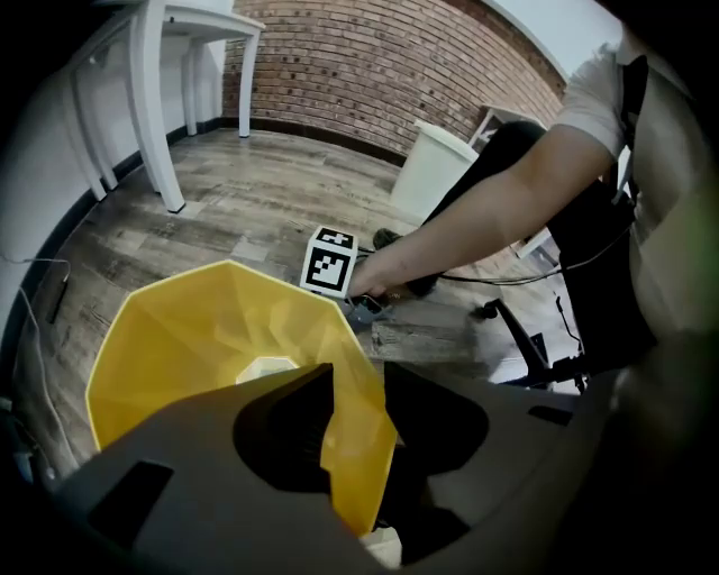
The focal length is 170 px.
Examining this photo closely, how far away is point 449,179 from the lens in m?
0.66

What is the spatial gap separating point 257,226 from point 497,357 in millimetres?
993

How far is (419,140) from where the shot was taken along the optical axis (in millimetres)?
576

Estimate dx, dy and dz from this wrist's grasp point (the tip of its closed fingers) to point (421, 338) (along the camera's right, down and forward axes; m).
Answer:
(0.175, 0.111, 0.357)

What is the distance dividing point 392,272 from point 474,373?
0.51 meters

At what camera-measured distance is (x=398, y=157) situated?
113.6cm

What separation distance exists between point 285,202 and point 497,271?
1168 mm

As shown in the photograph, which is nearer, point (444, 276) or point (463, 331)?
point (463, 331)

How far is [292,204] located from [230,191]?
0.27 metres

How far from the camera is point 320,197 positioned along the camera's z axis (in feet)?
2.18

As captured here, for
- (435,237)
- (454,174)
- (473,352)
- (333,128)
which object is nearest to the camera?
(435,237)

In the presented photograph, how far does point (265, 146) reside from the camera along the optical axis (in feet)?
2.62

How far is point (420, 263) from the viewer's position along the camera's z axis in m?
0.22

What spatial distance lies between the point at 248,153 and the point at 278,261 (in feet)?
2.69

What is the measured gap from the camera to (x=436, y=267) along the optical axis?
8.71 inches

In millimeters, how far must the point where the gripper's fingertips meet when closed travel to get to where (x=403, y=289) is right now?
454

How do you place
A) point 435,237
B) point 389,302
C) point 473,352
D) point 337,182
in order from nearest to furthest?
point 435,237 < point 389,302 < point 473,352 < point 337,182

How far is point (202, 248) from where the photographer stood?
1.265ft

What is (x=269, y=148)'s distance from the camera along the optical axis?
79.1 cm

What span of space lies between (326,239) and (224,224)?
480 millimetres

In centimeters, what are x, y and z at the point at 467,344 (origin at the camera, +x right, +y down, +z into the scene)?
(37.5, 21.4, 51.0)

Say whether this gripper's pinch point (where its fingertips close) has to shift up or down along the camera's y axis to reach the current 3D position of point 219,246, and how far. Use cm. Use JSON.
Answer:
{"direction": "up", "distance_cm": 16.0}

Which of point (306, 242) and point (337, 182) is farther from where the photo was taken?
point (337, 182)

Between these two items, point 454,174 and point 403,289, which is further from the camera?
point 454,174

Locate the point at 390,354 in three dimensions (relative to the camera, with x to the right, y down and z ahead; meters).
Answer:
(0.080, 0.187, 0.417)

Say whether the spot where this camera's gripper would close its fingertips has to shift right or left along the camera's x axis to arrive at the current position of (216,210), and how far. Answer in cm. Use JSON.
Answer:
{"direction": "left", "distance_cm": 51.5}

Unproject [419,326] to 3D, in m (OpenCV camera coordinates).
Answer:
(0.181, 0.132, 0.487)
